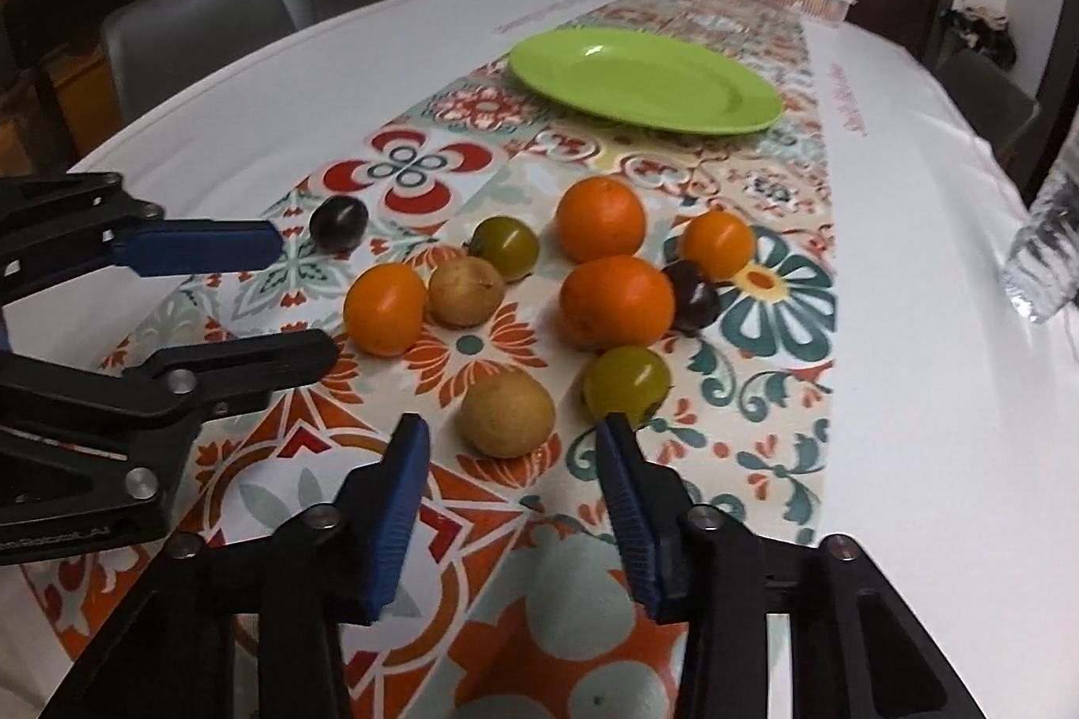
If the round brown fruit at x=507, y=414 and the dark fruit at x=337, y=226 traded places, would the dark fruit at x=337, y=226 end up to the left or right of the round brown fruit at x=507, y=414?
=> right
If sunlight bounced off a mirror at the round brown fruit at x=507, y=414 and landed on the dark fruit at x=337, y=226, which way in the frame would the reflected light travel, left or right?
=> left
To get the round brown fruit at x=507, y=414 sharp after focusing on the dark fruit at x=337, y=226, would the focus have to move farther out?
=> no
Does the dark fruit at x=337, y=226 fail to be nearer the camera than the round brown fruit at x=507, y=414?
=> yes
